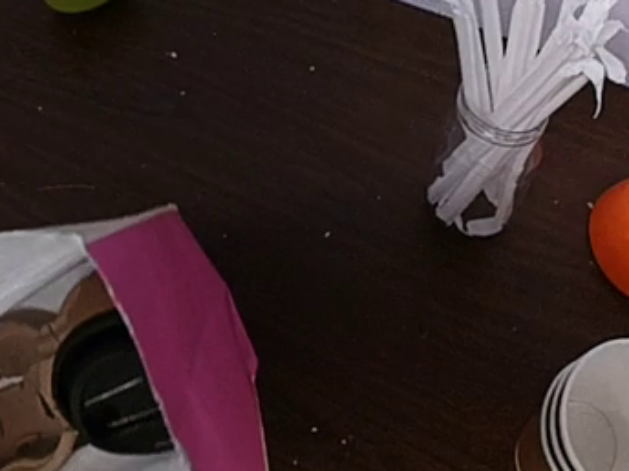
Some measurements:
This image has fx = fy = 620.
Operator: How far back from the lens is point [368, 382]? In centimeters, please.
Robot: About 42.1 centimeters.
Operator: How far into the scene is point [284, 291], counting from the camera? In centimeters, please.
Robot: 45.7 centimeters, roughly.
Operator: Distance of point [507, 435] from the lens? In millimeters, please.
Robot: Its depth is about 401 millimeters.
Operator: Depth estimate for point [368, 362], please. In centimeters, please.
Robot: It's roughly 42.9 centimeters from the lens.
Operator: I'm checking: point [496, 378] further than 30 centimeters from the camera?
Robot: yes
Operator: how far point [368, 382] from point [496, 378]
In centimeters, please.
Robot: Roughly 9.2 centimeters.
